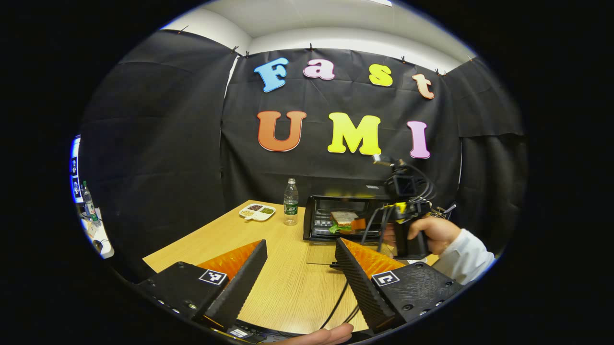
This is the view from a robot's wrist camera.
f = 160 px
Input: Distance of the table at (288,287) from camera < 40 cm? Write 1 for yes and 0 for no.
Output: 1
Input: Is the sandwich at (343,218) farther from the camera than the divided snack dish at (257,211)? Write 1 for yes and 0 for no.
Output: 0
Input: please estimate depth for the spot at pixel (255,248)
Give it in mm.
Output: 117 mm
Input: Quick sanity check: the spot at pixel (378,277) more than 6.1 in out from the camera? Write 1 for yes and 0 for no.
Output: 0
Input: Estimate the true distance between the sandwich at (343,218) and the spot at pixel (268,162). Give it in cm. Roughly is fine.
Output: 58 cm
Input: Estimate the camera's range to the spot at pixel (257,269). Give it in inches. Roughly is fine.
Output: 4 in
